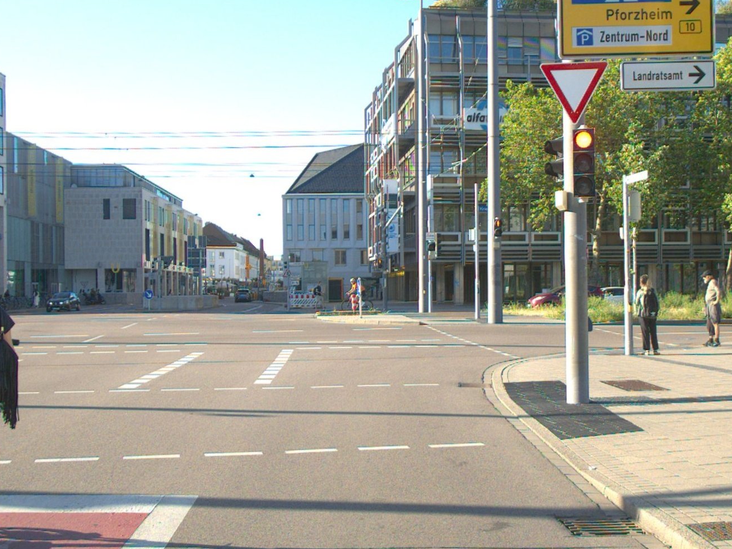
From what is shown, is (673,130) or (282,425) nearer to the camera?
(282,425)

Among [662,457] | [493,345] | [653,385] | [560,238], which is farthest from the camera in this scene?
[560,238]

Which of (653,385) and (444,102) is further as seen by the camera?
(444,102)

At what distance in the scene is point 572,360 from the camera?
16.9 meters

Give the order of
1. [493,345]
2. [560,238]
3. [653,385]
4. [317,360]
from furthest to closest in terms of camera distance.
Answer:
[560,238] → [493,345] → [317,360] → [653,385]

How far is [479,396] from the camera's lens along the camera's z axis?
12.0 m

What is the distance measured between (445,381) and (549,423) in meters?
4.13

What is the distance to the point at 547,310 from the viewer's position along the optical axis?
36.4 metres

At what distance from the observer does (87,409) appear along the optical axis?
10.7 meters

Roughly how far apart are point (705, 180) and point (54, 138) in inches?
1568

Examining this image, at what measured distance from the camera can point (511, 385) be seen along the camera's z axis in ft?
43.4

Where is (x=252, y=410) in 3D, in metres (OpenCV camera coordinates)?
(-1.33, 1.52, 10.66)

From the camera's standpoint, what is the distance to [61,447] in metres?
8.28

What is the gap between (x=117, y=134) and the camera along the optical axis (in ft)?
110

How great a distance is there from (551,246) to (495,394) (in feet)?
182

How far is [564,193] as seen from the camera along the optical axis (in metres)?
66.6

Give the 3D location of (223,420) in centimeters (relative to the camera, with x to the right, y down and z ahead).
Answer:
(-156, 152, 990)

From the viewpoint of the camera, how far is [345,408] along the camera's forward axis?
423 inches

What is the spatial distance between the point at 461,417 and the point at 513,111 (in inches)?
2283

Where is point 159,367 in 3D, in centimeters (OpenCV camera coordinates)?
(-367, 158, 1617)

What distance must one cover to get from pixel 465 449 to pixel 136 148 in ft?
100

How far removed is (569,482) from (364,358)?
11197mm

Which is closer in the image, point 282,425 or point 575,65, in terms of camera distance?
point 282,425
